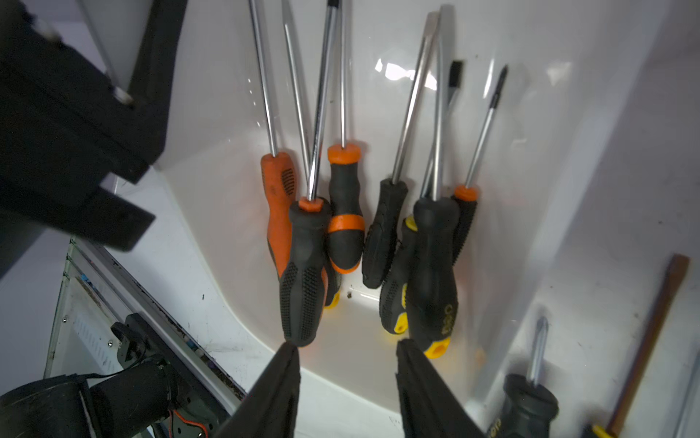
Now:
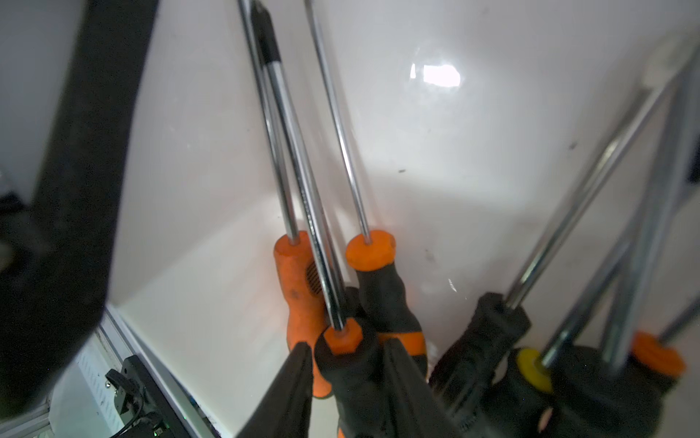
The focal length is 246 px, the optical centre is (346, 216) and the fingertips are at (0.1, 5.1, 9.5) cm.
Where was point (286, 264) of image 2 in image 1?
[268, 166]
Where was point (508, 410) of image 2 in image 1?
[404, 254]
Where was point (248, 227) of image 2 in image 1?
[238, 149]
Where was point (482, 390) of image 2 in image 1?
[388, 245]
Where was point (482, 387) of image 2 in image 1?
[387, 242]
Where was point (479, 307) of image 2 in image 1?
[381, 187]
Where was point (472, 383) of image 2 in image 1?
[380, 236]
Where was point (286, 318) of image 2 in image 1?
[266, 218]
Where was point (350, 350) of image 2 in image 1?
[316, 211]
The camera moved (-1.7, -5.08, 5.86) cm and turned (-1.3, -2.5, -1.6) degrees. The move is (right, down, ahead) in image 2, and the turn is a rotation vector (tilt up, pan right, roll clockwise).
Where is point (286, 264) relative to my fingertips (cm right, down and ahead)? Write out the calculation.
Match in image 1: (268, 166)
Lens distortion: small, but non-square pixels can throw off triangulation
Depth ≈ 9.5 cm
Right of the camera ≈ -2.3 cm
Down from the camera ≈ 1.7 cm
Offset = (right, down, depth) - fingertips = (-2.3, 1.7, 9.5) - (0.1, 5.1, 9.5) = (-2.4, -3.4, 0.0) cm
Between the fingers? no
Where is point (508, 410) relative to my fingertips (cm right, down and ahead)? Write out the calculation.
Match in image 1: (404, 254)
Lens distortion: small
Without the rotation = (404, 254) rotated by (1.3, 2.5, 1.6) degrees = (414, 250)
Parallax in y = 250 - 410 = -160 px
Pixels from centre = 250 - 216 = 34 px
Depth = (focal length * move down - pixels from centre * move ahead) / parallax = (246 * (-5.08) - 34 * 5.86) / (-160) = (-1249.68 - 199.24) / (-160) = -1448.92 / (-160) = 9.1 cm
Right of the camera ≈ 6.0 cm
Down from the camera ≈ 6.7 cm
Offset = (right, down, depth) - fingertips = (6.0, 6.7, 9.1) - (0.1, 5.1, 9.5) = (5.9, 1.6, -0.4) cm
Between the fingers? no
